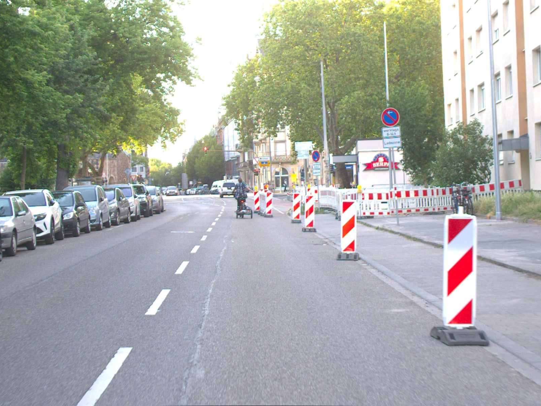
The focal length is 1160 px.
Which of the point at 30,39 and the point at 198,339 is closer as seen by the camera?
the point at 198,339

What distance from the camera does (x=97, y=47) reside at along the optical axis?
5263 centimetres

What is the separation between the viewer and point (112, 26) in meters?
59.7

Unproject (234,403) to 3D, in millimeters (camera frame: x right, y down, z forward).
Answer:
(-253, 1409, 8203)

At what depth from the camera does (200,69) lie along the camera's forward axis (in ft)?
203

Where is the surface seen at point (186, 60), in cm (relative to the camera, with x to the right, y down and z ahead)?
(-444, -751, 6138)

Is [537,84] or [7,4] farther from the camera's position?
[537,84]

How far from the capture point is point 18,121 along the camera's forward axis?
43.4 m

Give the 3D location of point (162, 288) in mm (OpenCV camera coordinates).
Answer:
(-1593, 1252, 17108)

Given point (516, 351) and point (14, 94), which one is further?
point (14, 94)

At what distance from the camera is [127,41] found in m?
61.3

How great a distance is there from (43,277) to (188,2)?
48333 mm

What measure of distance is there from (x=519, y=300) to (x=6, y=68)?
2842cm

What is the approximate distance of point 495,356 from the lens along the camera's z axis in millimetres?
10415

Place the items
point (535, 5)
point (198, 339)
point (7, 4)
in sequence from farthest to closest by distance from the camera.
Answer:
point (535, 5)
point (7, 4)
point (198, 339)

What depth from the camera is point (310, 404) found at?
8.16 meters

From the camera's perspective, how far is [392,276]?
19.5 m

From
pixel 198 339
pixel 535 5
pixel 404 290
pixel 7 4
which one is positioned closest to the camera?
pixel 198 339

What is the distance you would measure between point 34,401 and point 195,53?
5472 centimetres

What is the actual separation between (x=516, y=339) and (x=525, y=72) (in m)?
38.1

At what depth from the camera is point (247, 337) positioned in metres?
11.7

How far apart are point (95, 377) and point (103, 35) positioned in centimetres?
5109

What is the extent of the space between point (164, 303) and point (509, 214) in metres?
23.3
